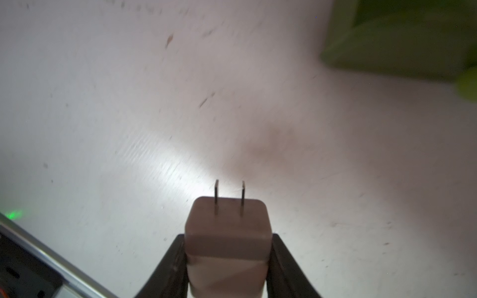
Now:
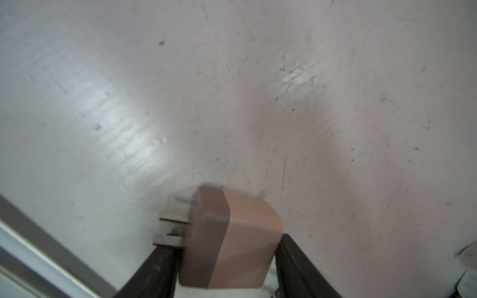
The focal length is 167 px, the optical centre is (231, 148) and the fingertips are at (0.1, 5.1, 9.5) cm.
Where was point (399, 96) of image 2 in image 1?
[348, 218]
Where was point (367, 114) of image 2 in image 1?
[324, 237]
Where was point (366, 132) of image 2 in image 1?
[330, 247]
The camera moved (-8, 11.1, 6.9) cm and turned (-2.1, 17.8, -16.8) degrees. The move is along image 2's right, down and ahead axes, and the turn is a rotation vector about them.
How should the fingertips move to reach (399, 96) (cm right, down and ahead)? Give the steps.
Match in image 1: (348, 218)
Lens distortion: small
With the camera's turn undone = (348, 218) rotated by (2.1, -17.8, 16.8) degrees = (263, 222)
Shift in x = 263 - 399 = -136 px
Pixels from centre = 263 - 231 = 32 px
Depth = (focal length * move right - pixels from centre * move ahead) / shift = (167 * (-8) - 32 * 6.9) / (-136) = (-1336 - 220.8) / (-136) = -1556.8 / (-136) = 11.4 cm
Right of the camera: about 11.5 cm
Down from the camera: about -3.4 cm
From the fingertips = (right, down, depth) - fingertips = (11.5, -3.4, 11.4) - (0.1, 5.1, 9.5) = (11.4, -8.5, 1.9) cm
Between the fingers? no
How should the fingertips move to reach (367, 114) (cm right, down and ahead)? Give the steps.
Match in image 1: (324, 237)
Lens distortion: small
With the camera's turn undone = (324, 237) rotated by (2.1, -17.8, 16.8) degrees = (239, 235)
Shift in x = 239 - 367 = -128 px
Pixels from centre = 239 - 231 = 8 px
Depth = (focal length * move right - pixels from centre * move ahead) / shift = (167 * (-8) - 8 * 6.9) / (-128) = (-1336 - 55.2) / (-128) = -1391.2 / (-128) = 10.9 cm
Right of the camera = (x - centre x) * depth / focal length = (367 - 231) * 10.9 / 167 = 8.9 cm
Down from the camera = (y - centre y) * depth / focal length = (114 - 148) * 10.9 / 167 = -2.2 cm
From the fingertips = (right, down, depth) - fingertips = (8.9, -2.2, 10.9) - (0.1, 5.1, 9.5) = (8.8, -7.3, 1.4) cm
Between the fingers? no
